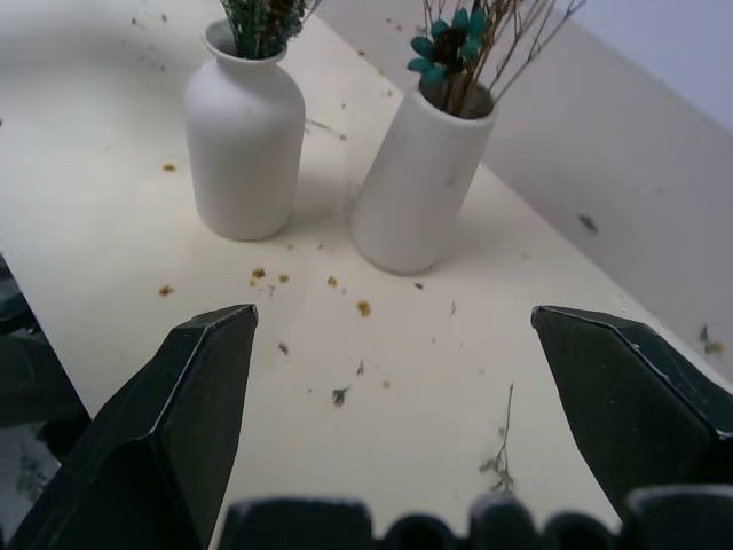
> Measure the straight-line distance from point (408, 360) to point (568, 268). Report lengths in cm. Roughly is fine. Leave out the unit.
19
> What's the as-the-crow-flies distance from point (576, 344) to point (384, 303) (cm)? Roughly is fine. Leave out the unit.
26
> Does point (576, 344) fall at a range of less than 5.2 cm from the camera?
No.
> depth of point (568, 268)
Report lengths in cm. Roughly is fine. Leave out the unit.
41
